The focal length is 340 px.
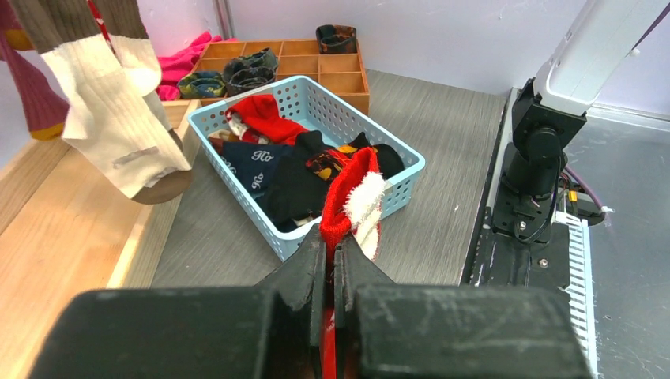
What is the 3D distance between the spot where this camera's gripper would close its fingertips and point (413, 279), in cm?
27.9

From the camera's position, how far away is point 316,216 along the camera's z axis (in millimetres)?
430

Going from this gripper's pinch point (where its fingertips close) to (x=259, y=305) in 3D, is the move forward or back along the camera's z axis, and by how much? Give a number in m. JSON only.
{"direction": "back", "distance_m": 0.116}

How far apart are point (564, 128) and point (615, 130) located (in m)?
0.321

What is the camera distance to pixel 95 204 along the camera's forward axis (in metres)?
0.483

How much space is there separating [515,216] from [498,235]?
0.038 meters

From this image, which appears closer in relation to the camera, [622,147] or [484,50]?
[622,147]

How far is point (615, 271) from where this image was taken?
401 millimetres

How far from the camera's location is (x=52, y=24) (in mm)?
238

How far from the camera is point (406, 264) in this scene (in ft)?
1.353

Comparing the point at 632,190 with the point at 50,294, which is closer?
the point at 50,294

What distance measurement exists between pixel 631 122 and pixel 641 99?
0.053 m

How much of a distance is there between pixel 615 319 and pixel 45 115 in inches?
29.98

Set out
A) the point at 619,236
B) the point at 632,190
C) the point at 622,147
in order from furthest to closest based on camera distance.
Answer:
the point at 622,147 > the point at 632,190 > the point at 619,236

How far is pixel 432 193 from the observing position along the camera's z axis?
1.632 feet

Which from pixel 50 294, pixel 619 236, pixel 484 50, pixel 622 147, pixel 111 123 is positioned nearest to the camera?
pixel 111 123

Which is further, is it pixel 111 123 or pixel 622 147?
pixel 622 147

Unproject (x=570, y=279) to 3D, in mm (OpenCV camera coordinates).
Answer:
(273, 102, 391)

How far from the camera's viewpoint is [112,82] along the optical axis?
28.8cm

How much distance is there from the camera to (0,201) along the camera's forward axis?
0.451 meters

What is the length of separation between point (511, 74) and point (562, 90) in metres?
0.371

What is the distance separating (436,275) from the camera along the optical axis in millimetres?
402

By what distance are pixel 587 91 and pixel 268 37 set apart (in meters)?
0.749

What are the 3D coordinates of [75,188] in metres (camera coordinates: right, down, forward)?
(-0.388, -0.005, 0.506)

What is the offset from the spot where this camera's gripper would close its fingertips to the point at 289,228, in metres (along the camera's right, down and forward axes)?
(-0.053, 0.028, 0.271)

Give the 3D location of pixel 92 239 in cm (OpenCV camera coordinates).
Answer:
(-31.5, 6.2, 43.8)

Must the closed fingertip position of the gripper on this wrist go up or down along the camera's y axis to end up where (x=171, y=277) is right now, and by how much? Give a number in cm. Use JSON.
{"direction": "down", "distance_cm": 8.4}
